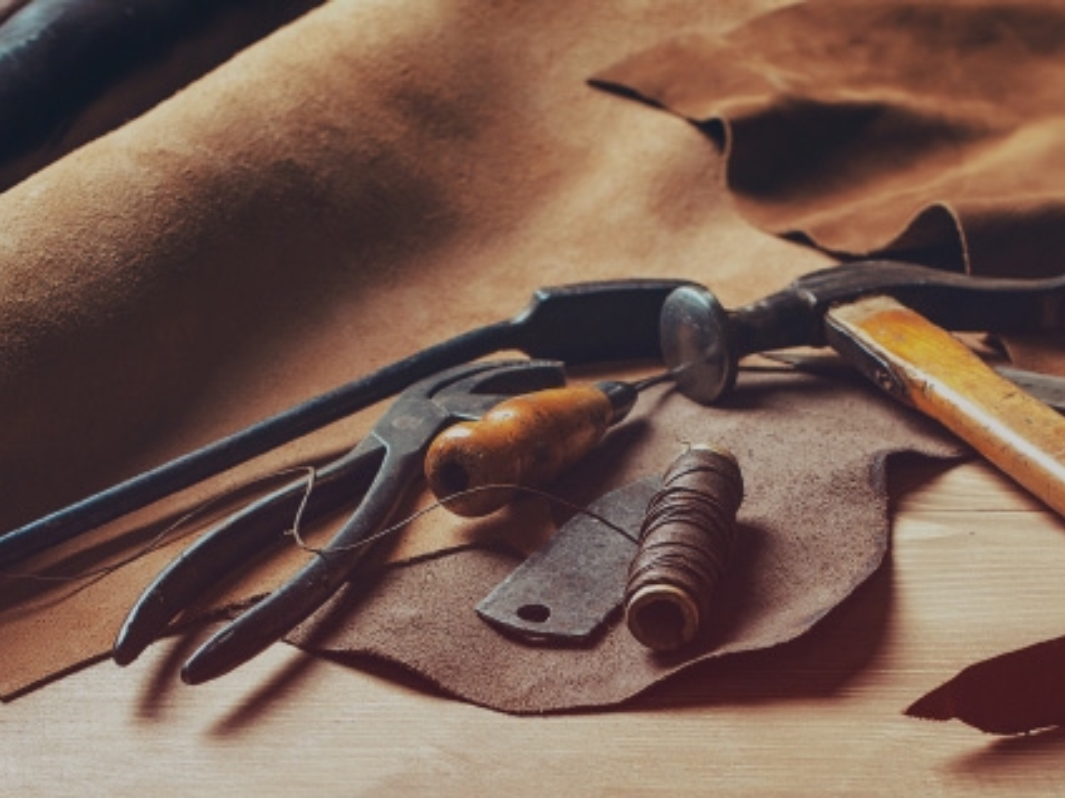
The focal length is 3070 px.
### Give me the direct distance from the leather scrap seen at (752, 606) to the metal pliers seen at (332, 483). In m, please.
0.115

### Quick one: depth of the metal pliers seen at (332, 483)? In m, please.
0.763

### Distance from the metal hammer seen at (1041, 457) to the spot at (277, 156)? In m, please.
0.262

